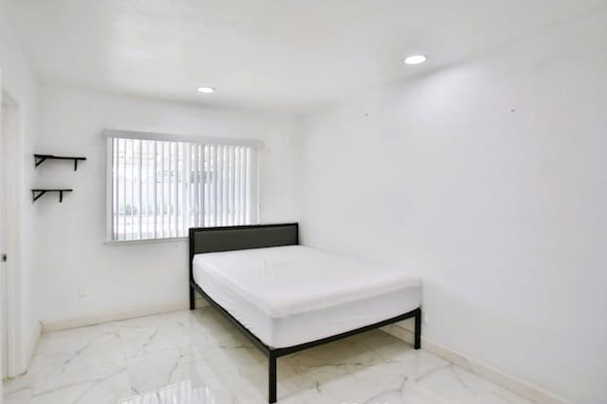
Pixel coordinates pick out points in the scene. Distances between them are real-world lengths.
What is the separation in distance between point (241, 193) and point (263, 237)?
63cm

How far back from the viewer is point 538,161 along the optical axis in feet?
7.87

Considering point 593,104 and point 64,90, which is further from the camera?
point 64,90

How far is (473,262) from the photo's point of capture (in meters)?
2.80

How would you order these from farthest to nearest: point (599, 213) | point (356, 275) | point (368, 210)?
point (368, 210), point (356, 275), point (599, 213)

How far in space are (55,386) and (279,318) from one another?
1.69 m

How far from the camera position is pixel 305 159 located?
4826mm

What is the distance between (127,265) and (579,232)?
399 cm

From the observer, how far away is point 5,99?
2.31m

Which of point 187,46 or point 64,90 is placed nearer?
point 187,46

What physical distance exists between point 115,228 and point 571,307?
3.96 metres

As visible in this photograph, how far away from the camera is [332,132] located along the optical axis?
14.1ft

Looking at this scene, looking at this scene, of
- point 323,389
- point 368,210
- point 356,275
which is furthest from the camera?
point 368,210

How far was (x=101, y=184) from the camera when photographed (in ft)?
12.1

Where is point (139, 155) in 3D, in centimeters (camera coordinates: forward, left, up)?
(380, 179, 51)

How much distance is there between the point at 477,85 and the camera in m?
2.75

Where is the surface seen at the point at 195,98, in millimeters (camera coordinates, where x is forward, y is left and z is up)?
(3912, 1211, 1158)

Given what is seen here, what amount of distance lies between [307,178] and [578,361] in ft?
10.8

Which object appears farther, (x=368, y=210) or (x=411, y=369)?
(x=368, y=210)

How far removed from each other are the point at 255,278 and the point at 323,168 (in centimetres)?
198

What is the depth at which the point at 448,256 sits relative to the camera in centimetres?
298

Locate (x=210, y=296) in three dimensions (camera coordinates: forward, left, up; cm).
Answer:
(343, 91, -92)

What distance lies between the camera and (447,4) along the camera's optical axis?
1973 mm
